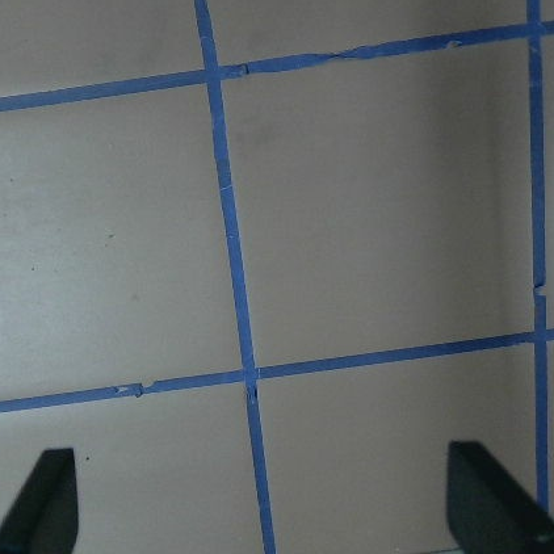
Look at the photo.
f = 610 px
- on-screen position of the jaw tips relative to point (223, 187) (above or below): below
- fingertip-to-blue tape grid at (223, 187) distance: 32.3 centimetres
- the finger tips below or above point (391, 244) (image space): below
